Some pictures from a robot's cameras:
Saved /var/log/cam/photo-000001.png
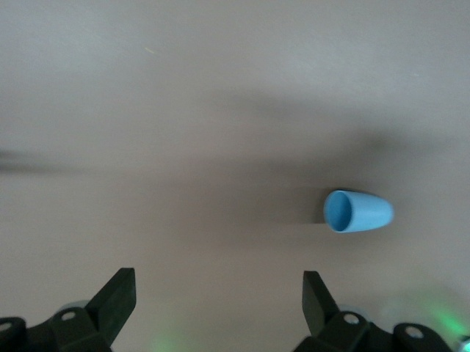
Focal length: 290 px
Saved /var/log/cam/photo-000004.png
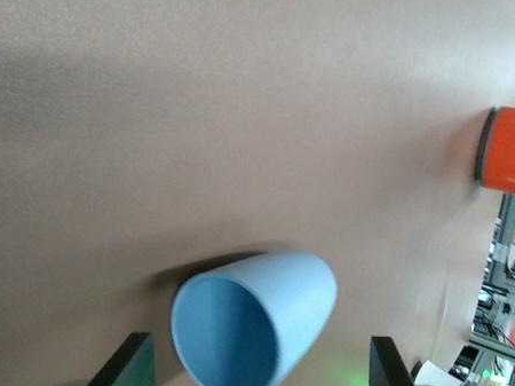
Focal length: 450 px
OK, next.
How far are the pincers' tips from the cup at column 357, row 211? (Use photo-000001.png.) Roughly 15.2 inches.
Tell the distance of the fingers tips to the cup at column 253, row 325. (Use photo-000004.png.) The gap is 5.5 inches.
